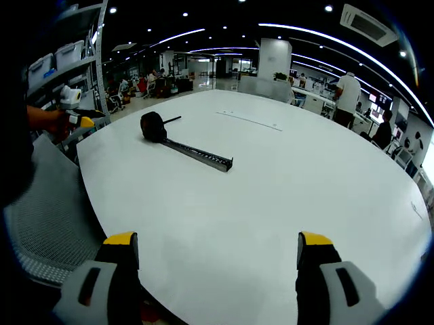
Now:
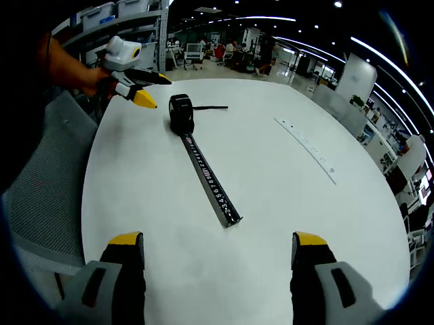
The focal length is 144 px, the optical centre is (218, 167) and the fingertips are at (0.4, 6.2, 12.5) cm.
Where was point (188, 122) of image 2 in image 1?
[161, 131]
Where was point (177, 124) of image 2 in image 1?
[153, 135]
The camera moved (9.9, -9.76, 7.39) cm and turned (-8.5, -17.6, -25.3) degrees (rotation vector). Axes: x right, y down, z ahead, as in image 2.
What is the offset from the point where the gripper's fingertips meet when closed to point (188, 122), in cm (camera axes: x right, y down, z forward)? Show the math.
Same point in image 1: (161, 131)
Lens distortion: small
Without the rotation = (161, 131) rotated by (8.5, 17.6, 25.3) degrees = (230, 99)
Disparity in x = 230 - 188 = 42 px
Pixels from centre = 230 - 218 = 12 px
Depth = (focal length · move right - pixels from centre · move ahead) / disparity = (144 · 9.9 - 12 · 7.39) / 42 = (1425.6 - 88.68) / 42 = 1336.92 / 42 = 31.8 cm
Right of the camera ≈ -7.0 cm
Down from the camera ≈ -10.5 cm
From the fingertips = (right, down, depth) - fingertips = (-7.0, -10.5, 31.8) - (0.4, 6.2, 12.5) = (-7.4, -16.7, 19.3) cm
Between the fingers? no
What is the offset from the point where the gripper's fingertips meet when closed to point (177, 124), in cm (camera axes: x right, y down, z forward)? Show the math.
Same point in image 1: (153, 135)
Lens distortion: small
Without the rotation = (153, 135) rotated by (8.5, 17.6, 25.3) degrees = (221, 100)
Disparity in x = 221 - 177 = 44 px
Pixels from centre = 221 - 218 = 3 px
Depth = (focal length · move right - pixels from centre · move ahead) / disparity = (144 · 9.9 - 3 · 7.39) / 44 = (1425.6 - 22.17) / 44 = 1403.43 / 44 = 31.9 cm
Right of the camera ≈ -9.7 cm
Down from the camera ≈ -10.2 cm
From the fingertips = (right, down, depth) - fingertips = (-9.7, -10.2, 31.9) - (0.4, 6.2, 12.5) = (-10.1, -16.4, 19.4) cm
Between the fingers? no
